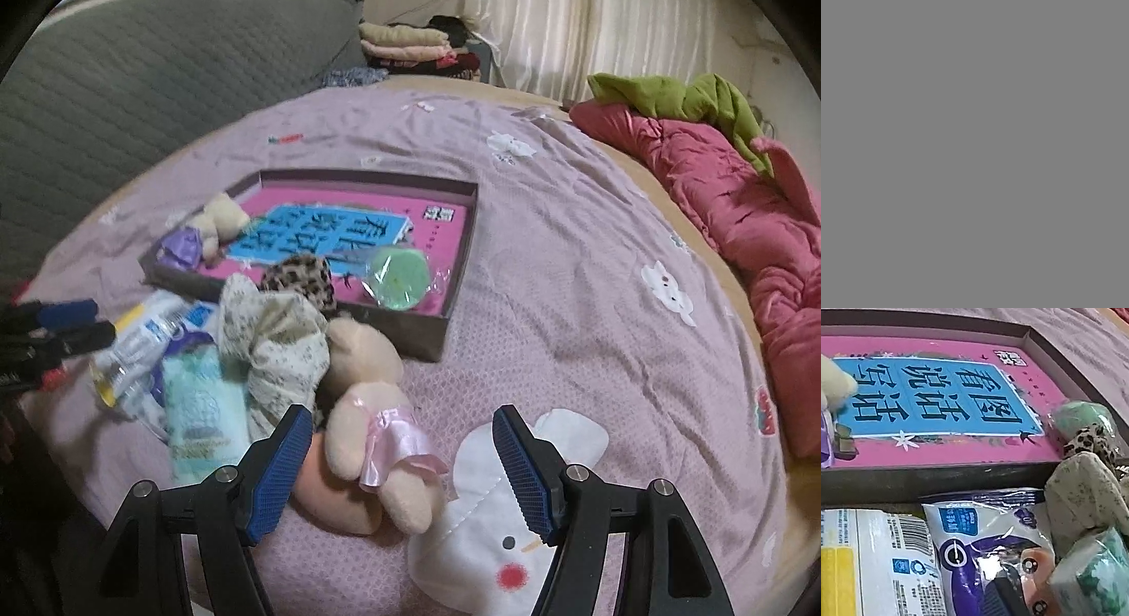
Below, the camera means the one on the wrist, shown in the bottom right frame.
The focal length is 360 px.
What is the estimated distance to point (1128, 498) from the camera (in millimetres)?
177

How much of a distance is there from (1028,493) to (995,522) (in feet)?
0.104

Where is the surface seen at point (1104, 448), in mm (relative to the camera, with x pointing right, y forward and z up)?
(77, 201, 9)

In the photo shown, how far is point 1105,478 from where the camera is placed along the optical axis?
0.179 metres

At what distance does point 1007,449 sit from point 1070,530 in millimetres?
94

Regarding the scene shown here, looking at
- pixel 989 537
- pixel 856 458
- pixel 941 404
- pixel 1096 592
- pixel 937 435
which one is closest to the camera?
pixel 1096 592

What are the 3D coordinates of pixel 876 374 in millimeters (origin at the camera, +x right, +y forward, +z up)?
(-82, 295, 77)

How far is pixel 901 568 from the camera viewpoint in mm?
153

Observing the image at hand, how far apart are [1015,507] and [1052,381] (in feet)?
0.686

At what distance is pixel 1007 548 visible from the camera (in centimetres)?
18.9

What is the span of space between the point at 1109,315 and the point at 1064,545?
75.1 cm

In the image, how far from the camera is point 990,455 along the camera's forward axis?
25.8 centimetres

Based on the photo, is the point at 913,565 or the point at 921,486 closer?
the point at 913,565

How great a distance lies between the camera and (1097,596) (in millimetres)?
150

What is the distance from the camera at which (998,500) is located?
210 millimetres

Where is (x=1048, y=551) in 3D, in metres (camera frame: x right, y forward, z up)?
(0.041, 0.189, -0.048)

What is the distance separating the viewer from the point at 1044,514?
0.209 m

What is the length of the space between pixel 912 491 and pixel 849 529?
0.147ft

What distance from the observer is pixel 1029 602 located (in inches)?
6.81

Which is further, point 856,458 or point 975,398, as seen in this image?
point 975,398

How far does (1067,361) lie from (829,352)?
9.39 inches

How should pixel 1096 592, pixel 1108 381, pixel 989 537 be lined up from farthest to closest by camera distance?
1. pixel 1108 381
2. pixel 989 537
3. pixel 1096 592

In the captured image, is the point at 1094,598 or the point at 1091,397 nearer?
the point at 1094,598
